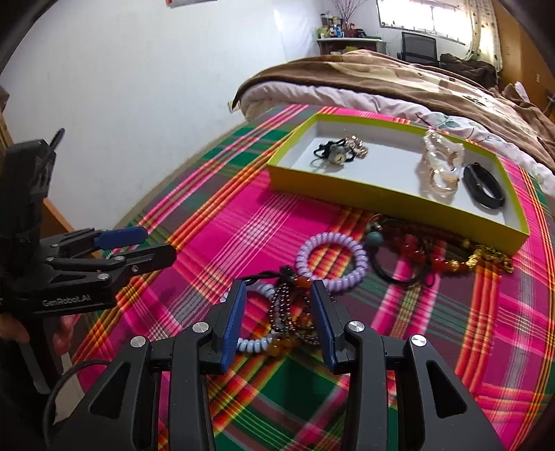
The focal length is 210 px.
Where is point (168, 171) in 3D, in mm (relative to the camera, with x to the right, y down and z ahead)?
(-707, -403, 1243)

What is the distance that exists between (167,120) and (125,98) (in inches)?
13.19

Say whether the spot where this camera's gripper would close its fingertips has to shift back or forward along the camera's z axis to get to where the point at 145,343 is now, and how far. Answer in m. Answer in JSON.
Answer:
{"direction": "back", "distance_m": 0.068}

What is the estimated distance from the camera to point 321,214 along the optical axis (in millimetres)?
194

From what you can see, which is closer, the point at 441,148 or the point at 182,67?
the point at 441,148

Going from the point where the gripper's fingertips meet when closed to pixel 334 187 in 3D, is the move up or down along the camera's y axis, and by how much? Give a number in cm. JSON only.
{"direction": "up", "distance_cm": 7.7}

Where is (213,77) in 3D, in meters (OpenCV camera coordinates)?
(-0.438, -1.084, 1.152)

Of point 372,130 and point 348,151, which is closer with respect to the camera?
point 348,151

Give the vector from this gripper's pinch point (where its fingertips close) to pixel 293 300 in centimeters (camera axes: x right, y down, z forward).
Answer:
(1.2, 1.1, 1.8)

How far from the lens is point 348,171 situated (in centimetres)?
22.2

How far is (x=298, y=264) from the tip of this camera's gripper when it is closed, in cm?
3.6

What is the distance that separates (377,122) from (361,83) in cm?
58.7

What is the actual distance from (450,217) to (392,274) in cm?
7.2

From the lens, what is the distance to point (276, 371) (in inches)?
4.59

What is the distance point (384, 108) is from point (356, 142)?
16.46 inches

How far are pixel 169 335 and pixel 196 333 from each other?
0.101 metres

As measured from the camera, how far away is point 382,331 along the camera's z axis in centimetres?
11.8

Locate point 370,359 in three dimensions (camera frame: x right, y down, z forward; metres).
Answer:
(0.032, 0.043, 0.058)

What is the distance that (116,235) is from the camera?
6.67 inches

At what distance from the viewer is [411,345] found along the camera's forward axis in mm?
62

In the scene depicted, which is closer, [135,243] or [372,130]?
[135,243]

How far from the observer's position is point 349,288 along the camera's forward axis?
0.472 feet

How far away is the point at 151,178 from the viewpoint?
1160 millimetres

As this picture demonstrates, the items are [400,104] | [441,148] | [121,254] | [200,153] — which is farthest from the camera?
[200,153]

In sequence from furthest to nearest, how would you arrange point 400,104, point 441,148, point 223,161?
1. point 400,104
2. point 223,161
3. point 441,148

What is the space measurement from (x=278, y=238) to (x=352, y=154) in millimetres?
146

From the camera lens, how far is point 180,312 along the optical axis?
6.15 inches
